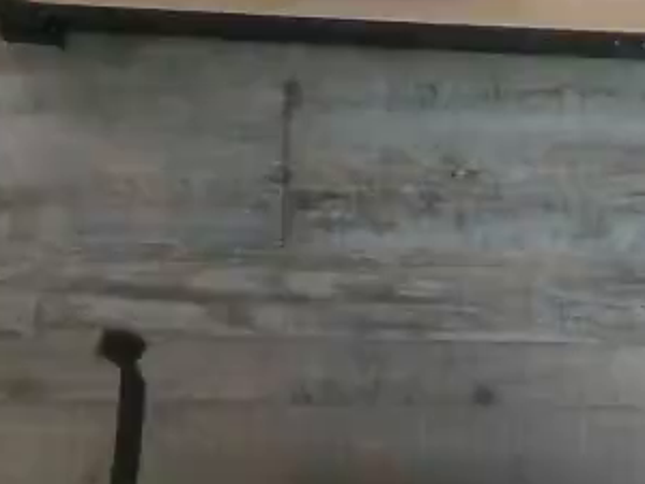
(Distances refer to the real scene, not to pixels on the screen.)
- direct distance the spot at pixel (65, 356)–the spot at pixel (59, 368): 10 millimetres
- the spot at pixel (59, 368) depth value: 992 millimetres
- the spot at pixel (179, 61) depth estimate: 1022 millimetres
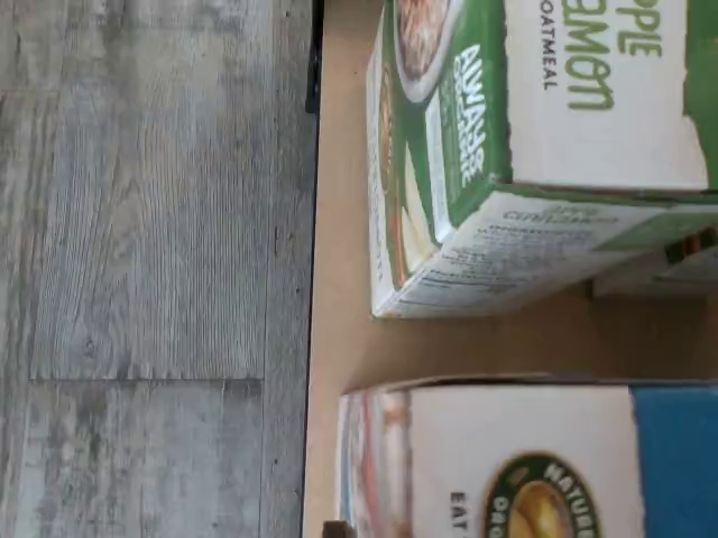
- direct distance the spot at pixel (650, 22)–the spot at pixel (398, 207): 105 millimetres
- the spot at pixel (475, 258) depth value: 191 millimetres
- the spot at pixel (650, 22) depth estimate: 145 millimetres
